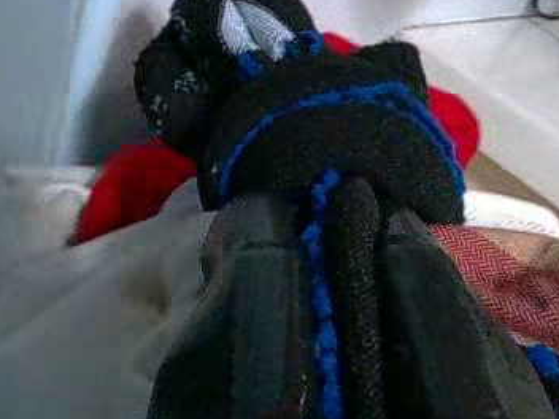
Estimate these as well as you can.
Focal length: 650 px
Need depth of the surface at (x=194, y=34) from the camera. It's 14.2 cm away.
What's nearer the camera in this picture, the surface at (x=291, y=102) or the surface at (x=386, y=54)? The surface at (x=291, y=102) is closest.
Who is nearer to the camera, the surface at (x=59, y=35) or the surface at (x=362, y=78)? It looks like the surface at (x=362, y=78) is nearer.
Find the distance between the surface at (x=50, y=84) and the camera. 24.5 cm.
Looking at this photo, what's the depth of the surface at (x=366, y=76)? Maybe 11.3 cm.
